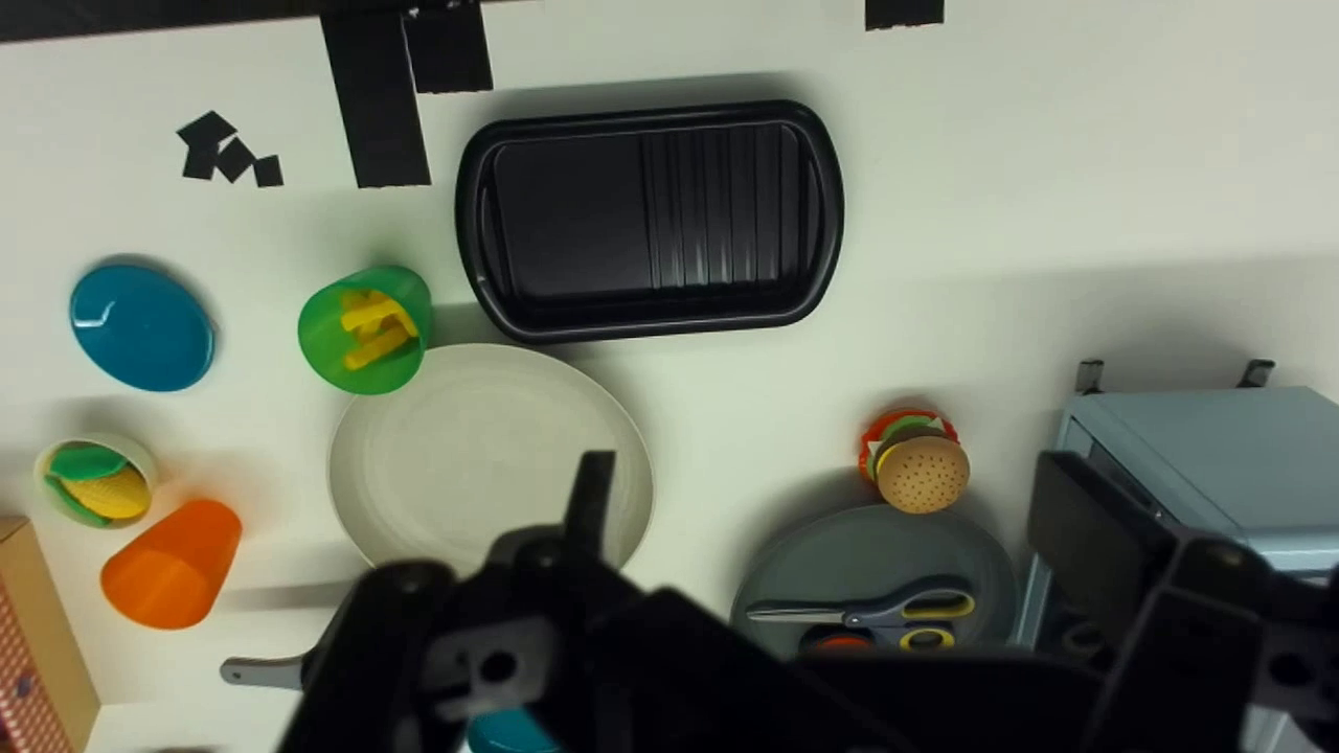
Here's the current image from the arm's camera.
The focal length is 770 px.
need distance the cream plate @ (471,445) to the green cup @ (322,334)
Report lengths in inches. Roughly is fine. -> roughly 6 in
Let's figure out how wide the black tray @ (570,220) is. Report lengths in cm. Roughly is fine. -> roughly 15 cm
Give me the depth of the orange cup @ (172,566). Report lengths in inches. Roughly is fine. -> roughly 22 in
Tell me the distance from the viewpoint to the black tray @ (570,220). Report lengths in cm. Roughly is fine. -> roughly 53 cm
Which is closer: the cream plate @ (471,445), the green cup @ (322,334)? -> the green cup
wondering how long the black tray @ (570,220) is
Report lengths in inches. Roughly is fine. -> roughly 10 in
